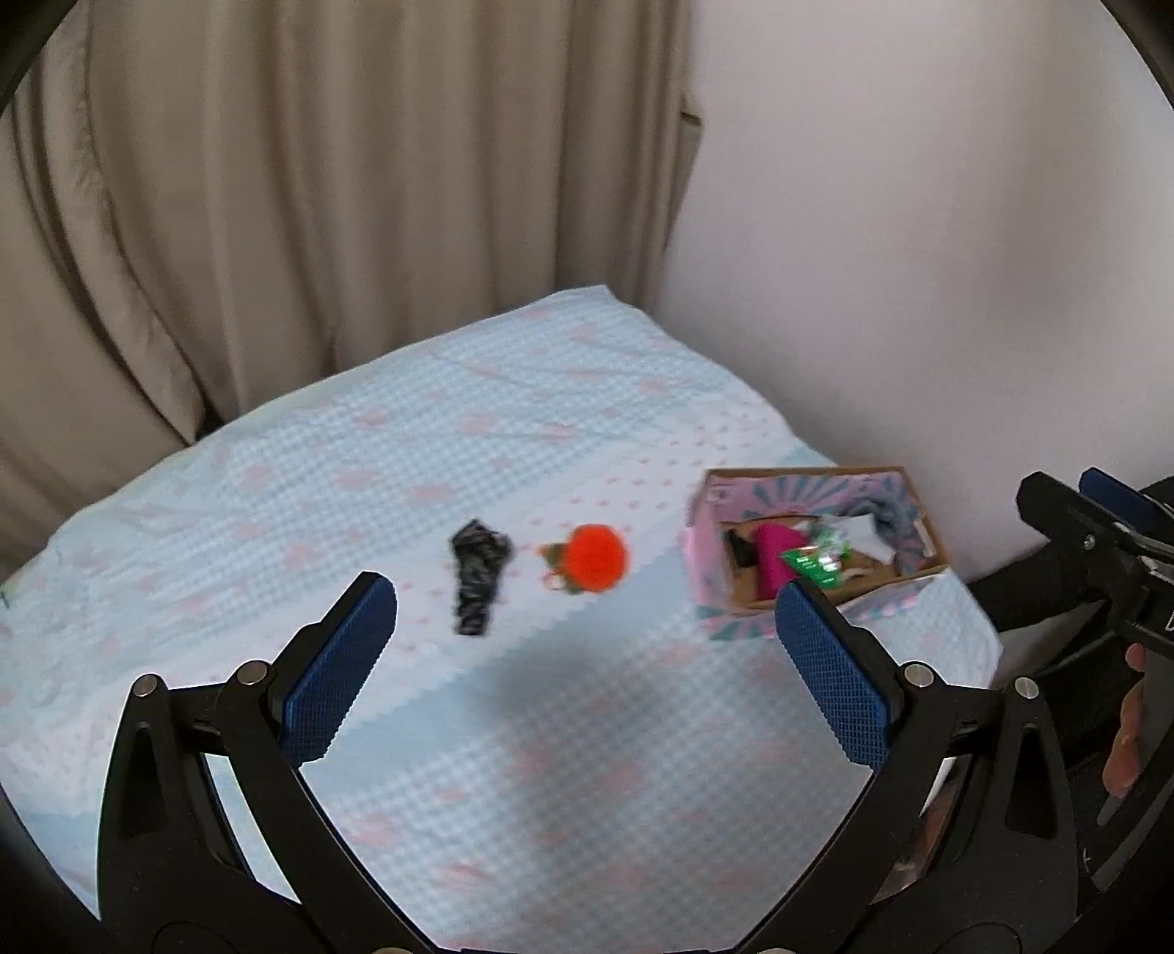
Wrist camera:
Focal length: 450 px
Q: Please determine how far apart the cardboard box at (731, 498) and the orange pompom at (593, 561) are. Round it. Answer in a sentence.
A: The cardboard box at (731, 498) and the orange pompom at (593, 561) sit about 0.19 meters from each other.
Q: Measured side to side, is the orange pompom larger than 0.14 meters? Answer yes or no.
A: No
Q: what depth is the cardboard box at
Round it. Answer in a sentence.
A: From the look of it, the cardboard box is 0.55 meters from the camera.
